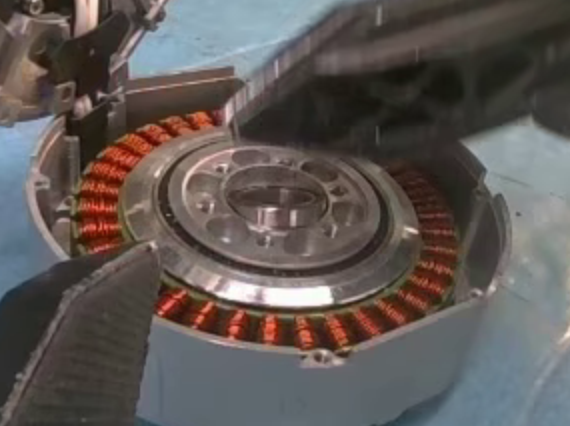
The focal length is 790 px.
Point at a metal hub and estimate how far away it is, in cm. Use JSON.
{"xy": [277, 229], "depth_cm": 15.2}
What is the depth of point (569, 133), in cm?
16.3
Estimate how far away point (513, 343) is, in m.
0.189
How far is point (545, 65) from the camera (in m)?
0.136
